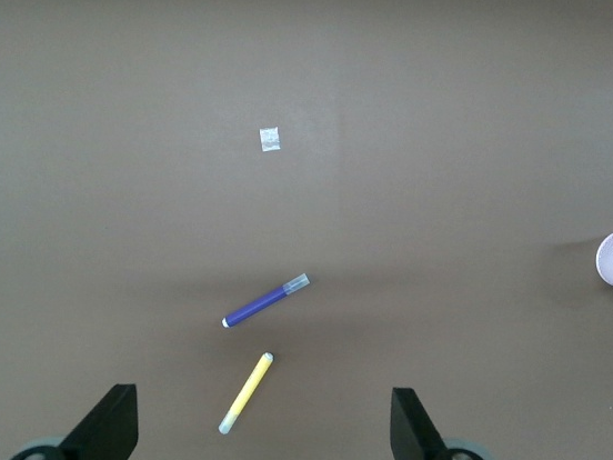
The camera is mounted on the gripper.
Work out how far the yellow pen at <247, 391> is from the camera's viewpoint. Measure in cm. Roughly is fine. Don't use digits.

sixty centimetres

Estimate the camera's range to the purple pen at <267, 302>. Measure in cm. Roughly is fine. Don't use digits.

fifty-nine centimetres

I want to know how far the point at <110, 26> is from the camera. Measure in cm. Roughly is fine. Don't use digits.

fifty-five centimetres

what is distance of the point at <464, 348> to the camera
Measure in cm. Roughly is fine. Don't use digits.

sixty-one centimetres

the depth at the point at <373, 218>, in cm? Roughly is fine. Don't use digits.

fifty-nine centimetres

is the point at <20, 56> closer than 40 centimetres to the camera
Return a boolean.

false

